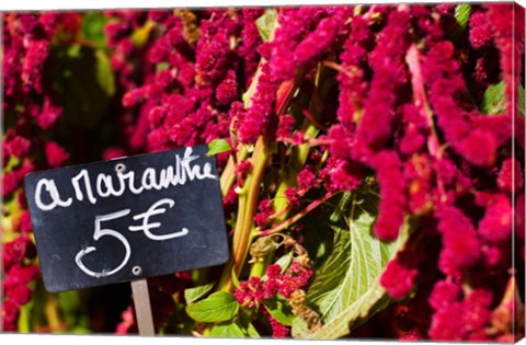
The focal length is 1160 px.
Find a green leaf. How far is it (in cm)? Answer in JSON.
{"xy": [352, 275], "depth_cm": 62.6}
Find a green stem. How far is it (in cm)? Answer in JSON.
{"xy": [246, 215], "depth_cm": 63.2}
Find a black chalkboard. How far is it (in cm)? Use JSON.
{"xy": [128, 218], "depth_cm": 63.5}
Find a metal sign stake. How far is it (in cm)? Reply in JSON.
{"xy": [143, 308], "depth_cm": 64.2}
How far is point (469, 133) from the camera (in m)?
0.538
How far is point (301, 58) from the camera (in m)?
0.567
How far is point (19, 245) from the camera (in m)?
0.724
